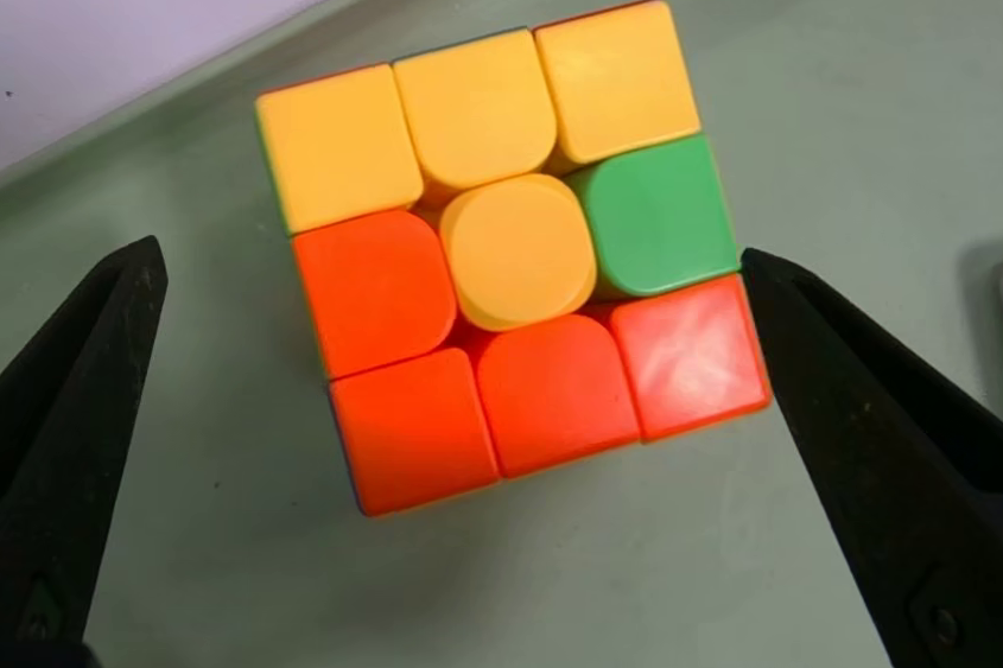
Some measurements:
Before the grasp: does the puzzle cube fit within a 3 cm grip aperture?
no

